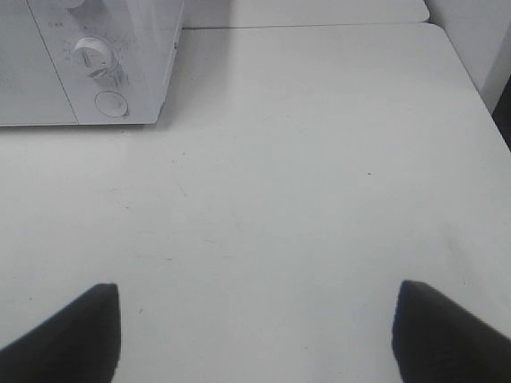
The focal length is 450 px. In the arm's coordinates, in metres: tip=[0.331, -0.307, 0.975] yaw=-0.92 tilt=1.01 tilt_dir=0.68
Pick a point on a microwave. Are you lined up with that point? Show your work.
Microwave: pixel (55, 62)
Spot straight below the gripper: below the image
Gap right in the image: about -0.208 m
Gap up in the image: about 0.344 m
Image right, in the arm's axes = (cos(yaw), sin(yaw)) = (cos(-0.92), sin(-0.92)) = (0.606, -0.796)
Image up, in the arm's axes = (-sin(yaw), cos(yaw)) = (0.796, 0.606)
Move = gap right * image right + gap up * image up = -0.208 * (0.606, -0.796) + 0.344 * (0.796, 0.606) = (0.148, 0.374) m
Goal = tip + move = (0.331, -0.307) + (0.148, 0.374) = (0.479, 0.067) m
Length of the move = sqrt(0.148^2 + 0.374^2) = 0.402 m
Lined up (within 0.02 m)? 0.402 >= 0.02, so no
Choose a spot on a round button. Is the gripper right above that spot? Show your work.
Round button: pixel (110, 103)
Spot straight below the gripper: below the image
Gap right in the image: about -0.165 m
Gap up in the image: about 0.340 m
Image right, in the arm's axes = (cos(yaw), sin(yaw)) = (cos(-0.92), sin(-0.92)) = (0.606, -0.796)
Image up, in the arm's axes = (-sin(yaw), cos(yaw)) = (0.796, 0.606)
Move = gap right * image right + gap up * image up = -0.165 * (0.606, -0.796) + 0.340 * (0.796, 0.606) = (0.171, 0.337) m
Goal = tip + move = (0.331, -0.307) + (0.171, 0.337) = (0.502, 0.030) m
Length of the move = sqrt(0.171^2 + 0.337^2) = 0.378 m
Lined up (within 0.02 m)? 0.378 >= 0.02, so no
